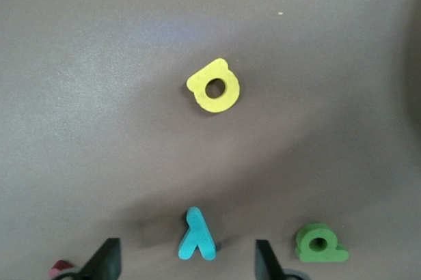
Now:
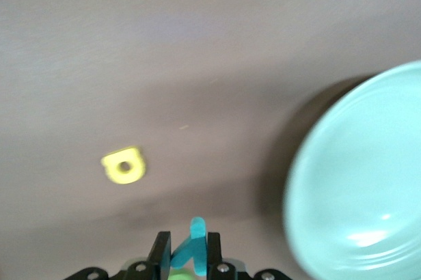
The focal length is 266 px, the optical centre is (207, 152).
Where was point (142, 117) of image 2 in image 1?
[221, 14]
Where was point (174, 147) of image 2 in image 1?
[273, 48]
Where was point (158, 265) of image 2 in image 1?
on the gripper
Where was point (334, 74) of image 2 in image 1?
out of view
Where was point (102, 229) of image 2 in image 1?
[201, 188]
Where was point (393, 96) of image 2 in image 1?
out of view
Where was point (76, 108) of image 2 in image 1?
[136, 27]
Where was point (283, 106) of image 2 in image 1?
out of view
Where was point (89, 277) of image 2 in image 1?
on the gripper
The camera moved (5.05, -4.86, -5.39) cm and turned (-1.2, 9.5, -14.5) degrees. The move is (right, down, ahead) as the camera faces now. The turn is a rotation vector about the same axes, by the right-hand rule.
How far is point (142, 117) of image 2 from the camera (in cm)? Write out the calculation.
Same point in image 1: (221, 14)
Lens distortion: small
Without the rotation = (221, 14) rotated by (1.2, -9.5, 14.5) degrees = (212, 10)
Parallax in y = 10 - 117 = -107 px
Pixels from centre = 10 - 152 = -142 px
Depth = (focal length · move down - pixels from centre · move ahead) / parallax = (266 · (-4.86) - (-142) · (-5.39)) / (-107) = (-1292.76 - 765.38) / (-107) = -2058.14 / (-107) = 19.2 cm
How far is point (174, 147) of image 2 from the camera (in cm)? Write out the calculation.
Same point in image 1: (273, 48)
Lens distortion: small
Without the rotation = (273, 48) rotated by (1.2, -9.5, 14.5) degrees = (252, 59)
Parallax in y = 59 - 147 = -88 px
Pixels from centre = 59 - 152 = -93 px
Depth = (focal length · move down - pixels from centre · move ahead) / parallax = (266 · (-4.86) - (-93) · (-5.39)) / (-88) = (-1292.76 - 501.27) / (-88) = -1794.03 / (-88) = 20.4 cm
